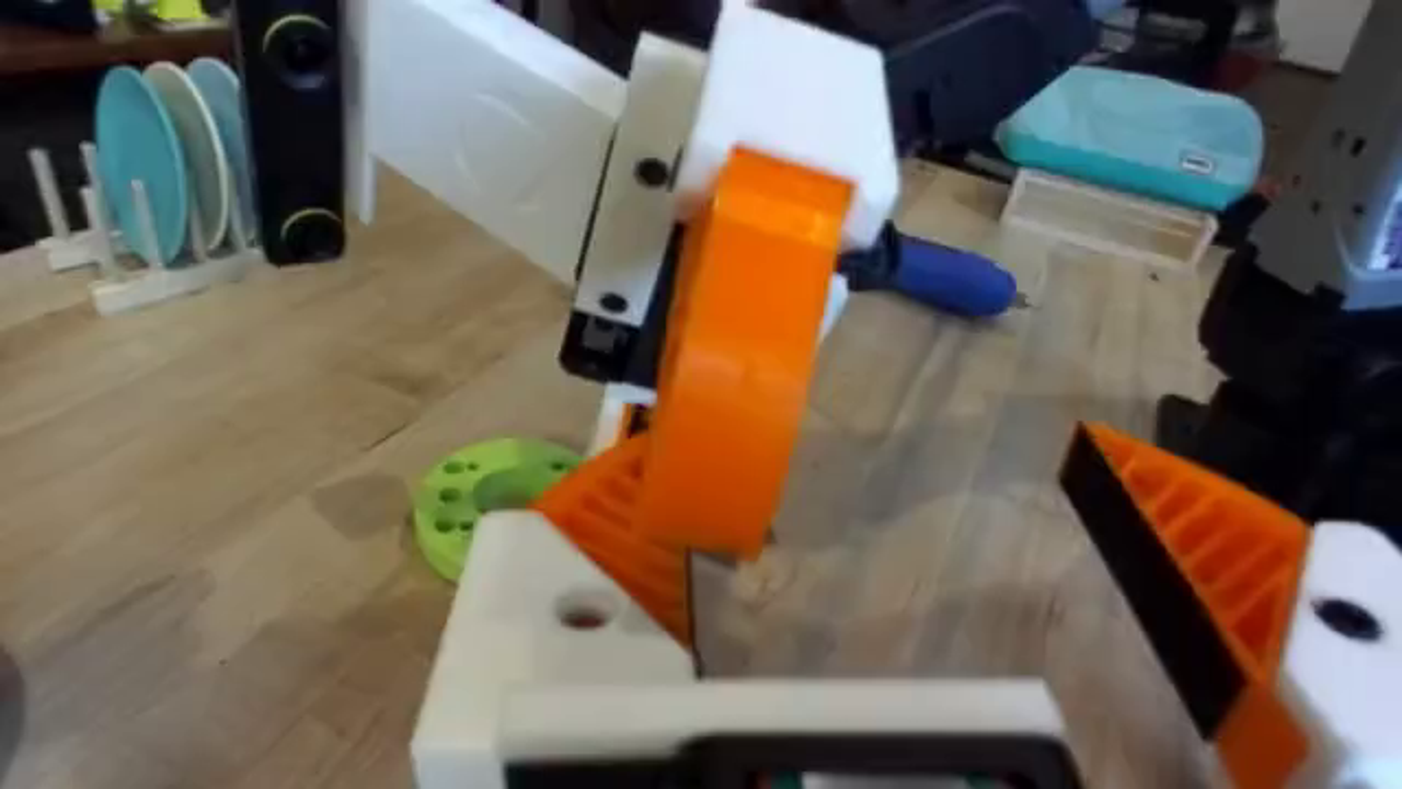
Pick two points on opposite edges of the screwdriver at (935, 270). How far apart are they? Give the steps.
True span ≈ 4.6 cm
Edges: (928, 303), (942, 246)
Apparent span = √((942 - 928)² + (303 - 246)²) = 59 px
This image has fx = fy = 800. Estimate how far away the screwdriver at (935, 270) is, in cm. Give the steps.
Depth = focal length × true span / apparent span = 800 × 4.6 / 59 = 62.4 cm
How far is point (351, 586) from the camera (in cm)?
34.5
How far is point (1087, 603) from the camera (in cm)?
39.8
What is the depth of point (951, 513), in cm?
43.9
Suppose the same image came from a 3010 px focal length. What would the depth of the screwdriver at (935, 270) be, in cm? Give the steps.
Depth = focal length × true span / apparent span = 3010 × 4.6 / 59 = 234.7 cm
